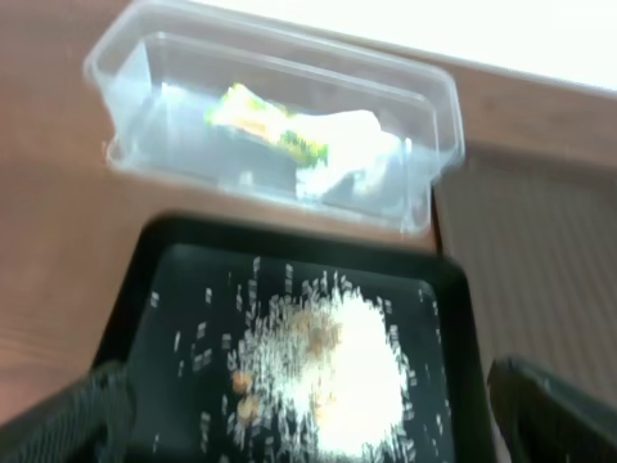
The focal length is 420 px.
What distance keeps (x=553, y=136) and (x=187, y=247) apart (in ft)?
1.629

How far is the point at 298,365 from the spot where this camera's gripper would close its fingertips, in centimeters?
23.6

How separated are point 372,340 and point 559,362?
17.1cm

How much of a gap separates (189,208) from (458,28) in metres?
0.475

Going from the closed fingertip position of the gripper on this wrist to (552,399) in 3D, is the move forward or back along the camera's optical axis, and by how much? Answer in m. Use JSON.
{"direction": "back", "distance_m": 0.023}

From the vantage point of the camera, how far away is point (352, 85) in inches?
17.44

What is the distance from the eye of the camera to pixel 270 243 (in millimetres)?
363

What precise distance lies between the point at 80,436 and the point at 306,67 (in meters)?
0.417

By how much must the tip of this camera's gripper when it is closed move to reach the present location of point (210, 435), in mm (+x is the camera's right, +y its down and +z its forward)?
(-67, 106, 190)

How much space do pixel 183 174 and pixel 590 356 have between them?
412mm

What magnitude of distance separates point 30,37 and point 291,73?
0.326 meters

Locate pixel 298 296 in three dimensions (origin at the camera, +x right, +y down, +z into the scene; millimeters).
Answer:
(-8, 55, 356)

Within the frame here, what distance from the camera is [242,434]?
0.948 feet

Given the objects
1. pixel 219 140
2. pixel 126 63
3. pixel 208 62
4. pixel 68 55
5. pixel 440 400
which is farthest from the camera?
pixel 68 55

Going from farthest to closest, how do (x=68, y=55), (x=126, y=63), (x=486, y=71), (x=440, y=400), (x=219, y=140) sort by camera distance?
(x=486, y=71), (x=68, y=55), (x=126, y=63), (x=219, y=140), (x=440, y=400)

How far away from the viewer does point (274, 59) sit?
0.431 m

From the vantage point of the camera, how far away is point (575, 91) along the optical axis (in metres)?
0.637

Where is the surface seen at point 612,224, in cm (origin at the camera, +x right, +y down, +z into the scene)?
(35.0, -0.8, 47.6)

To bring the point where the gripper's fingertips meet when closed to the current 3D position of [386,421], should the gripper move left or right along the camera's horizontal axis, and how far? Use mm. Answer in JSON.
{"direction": "right", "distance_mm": 58}

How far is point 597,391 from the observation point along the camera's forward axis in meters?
0.352

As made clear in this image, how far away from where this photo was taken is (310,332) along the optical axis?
1.109 ft

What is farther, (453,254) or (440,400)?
(453,254)

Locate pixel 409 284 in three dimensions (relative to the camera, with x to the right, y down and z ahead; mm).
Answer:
(92, 49, 382)

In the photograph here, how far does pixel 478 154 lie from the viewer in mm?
504

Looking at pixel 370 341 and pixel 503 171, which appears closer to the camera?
pixel 370 341

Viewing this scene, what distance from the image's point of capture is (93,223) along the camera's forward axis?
0.366m

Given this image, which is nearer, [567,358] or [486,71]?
[567,358]
